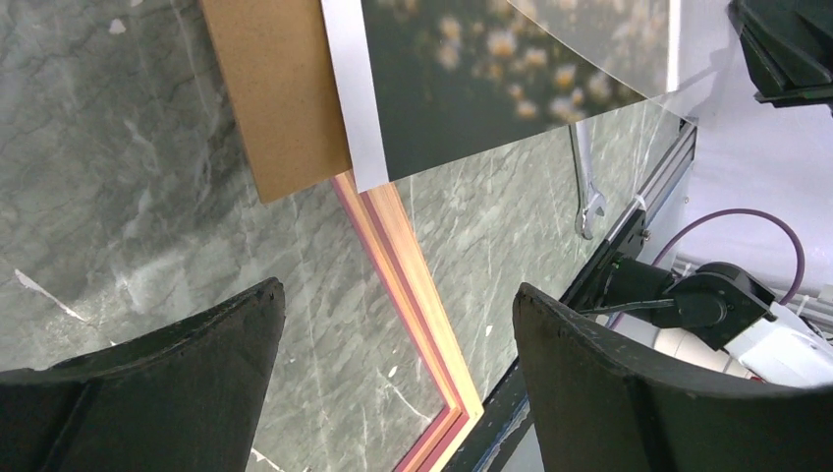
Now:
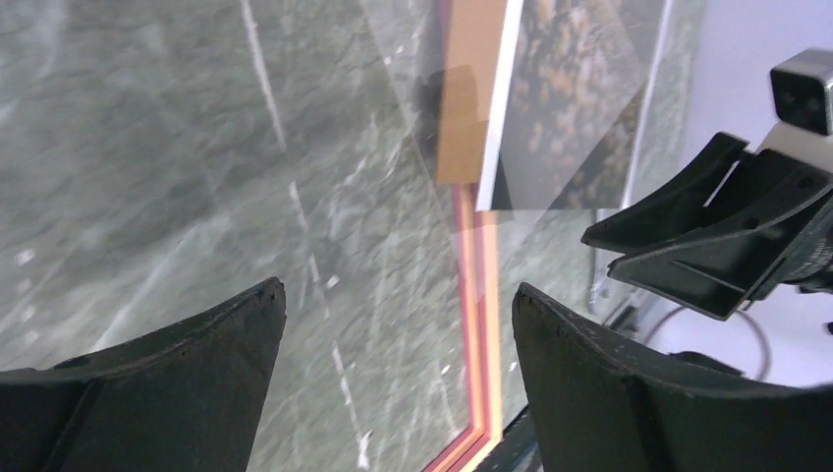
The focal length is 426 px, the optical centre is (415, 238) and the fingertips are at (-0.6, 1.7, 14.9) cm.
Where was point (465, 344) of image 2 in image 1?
[412, 337]
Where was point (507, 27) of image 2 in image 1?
out of view
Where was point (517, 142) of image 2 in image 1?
[408, 78]
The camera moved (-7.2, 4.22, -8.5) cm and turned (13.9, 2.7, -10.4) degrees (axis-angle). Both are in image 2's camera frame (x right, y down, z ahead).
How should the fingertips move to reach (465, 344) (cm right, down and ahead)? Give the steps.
In image 1: (412, 337)
Lens distortion: small
Without the rotation = (412, 337) rotated by (-13.9, -2.7, 10.4) degrees = (361, 450)
Parallax in y = 450 − 344 = 106 px
Pixels from centre = 450 − 238 = 212 px
Depth = (focal length × move down − pixels from centre × move ahead) ÷ parallax = (426 × 4.22 − 212 × (-8.5)) ÷ 106 = (1797.72 − (-1802)) ÷ 106 = 3599.72 ÷ 106 = 34.0 cm
Right of the camera = (x − centre x) × depth ÷ focal length = (465 − 415) × 34.0 ÷ 426 = 4.0 cm
Down from the camera = (y − centre y) × depth ÷ focal length = (344 − 238) × 34.0 ÷ 426 = 8.5 cm
Offset = (right, down, depth) − fingertips = (4.0, 8.5, 34.0) − (-0.6, 1.7, 14.9) = (4.6, 6.8, 19.1) cm
If I closed now, would that point be between the fingertips? no
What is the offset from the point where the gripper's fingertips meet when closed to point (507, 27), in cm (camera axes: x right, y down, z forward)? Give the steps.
In image 1: out of view, so can't triangulate
Estimated depth ≈ 24.8 cm
Right of the camera = (x − centre x) × depth ÷ focal length = (507 − 415) × 24.8 ÷ 426 = 5.4 cm
Down from the camera = (y − centre y) × depth ÷ focal length = (27 − 238) × 24.8 ÷ 426 = -12.3 cm
Offset = (right, down, depth) − fingertips = (5.4, -12.3, 24.8) − (-0.6, 1.7, 14.9) = (6.0, -14.0, 9.9) cm
If I closed now, would that point be between the fingertips? no
